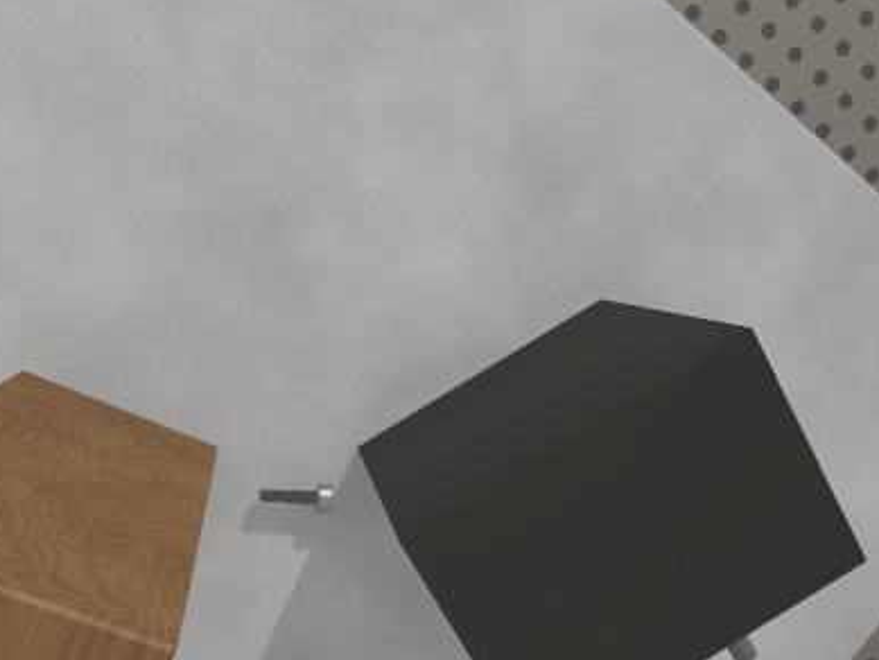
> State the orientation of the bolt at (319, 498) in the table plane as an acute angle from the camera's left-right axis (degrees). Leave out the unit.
6
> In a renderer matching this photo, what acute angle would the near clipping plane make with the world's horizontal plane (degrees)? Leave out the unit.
13
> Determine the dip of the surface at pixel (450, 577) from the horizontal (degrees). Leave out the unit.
0
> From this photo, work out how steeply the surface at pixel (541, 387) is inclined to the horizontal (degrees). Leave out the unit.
90
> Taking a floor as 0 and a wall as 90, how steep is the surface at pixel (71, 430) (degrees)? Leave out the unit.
90
